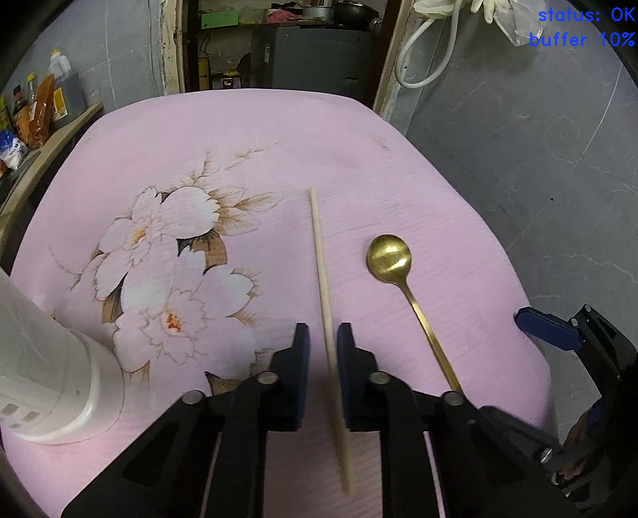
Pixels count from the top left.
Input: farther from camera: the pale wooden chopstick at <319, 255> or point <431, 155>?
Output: point <431, 155>
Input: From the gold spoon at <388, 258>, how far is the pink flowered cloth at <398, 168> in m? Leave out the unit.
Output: 0.121
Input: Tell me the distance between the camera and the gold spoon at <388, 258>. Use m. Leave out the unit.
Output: 0.137
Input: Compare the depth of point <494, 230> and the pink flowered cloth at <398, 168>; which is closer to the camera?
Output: pink flowered cloth at <398, 168>
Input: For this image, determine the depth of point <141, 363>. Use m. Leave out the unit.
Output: 0.093
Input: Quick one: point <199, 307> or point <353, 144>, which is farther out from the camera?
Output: point <353, 144>
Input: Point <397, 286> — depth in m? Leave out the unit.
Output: 0.140
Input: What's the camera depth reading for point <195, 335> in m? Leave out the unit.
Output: 0.108
